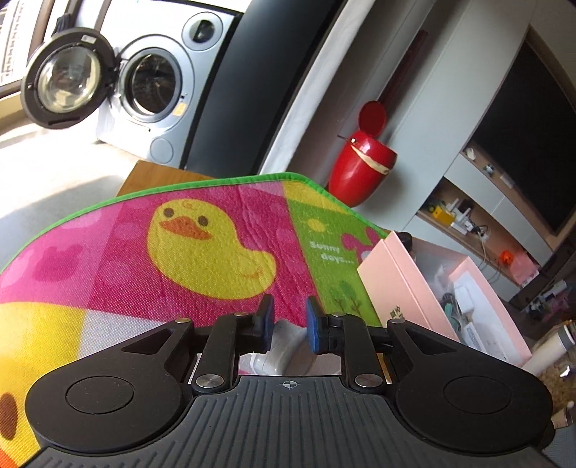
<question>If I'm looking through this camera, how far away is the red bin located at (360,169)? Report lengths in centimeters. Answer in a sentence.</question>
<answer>The red bin located at (360,169) sits 117.1 cm from the camera.</answer>
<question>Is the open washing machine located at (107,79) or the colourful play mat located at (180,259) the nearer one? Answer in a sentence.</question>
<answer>When the open washing machine located at (107,79) and the colourful play mat located at (180,259) are compared by distance to the camera, the closer is the colourful play mat.</answer>
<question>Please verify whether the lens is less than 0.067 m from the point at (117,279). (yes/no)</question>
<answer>no</answer>
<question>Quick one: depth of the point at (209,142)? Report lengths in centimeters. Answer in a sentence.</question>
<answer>Measured from the camera, the point at (209,142) is 115.8 cm away.</answer>
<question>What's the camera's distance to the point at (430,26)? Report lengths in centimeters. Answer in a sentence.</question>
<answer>The range from the camera to the point at (430,26) is 118.6 cm.</answer>
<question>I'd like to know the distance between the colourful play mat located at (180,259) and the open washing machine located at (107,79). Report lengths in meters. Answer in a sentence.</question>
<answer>Measured point to point, the colourful play mat located at (180,259) and the open washing machine located at (107,79) are 1.316 m apart.</answer>
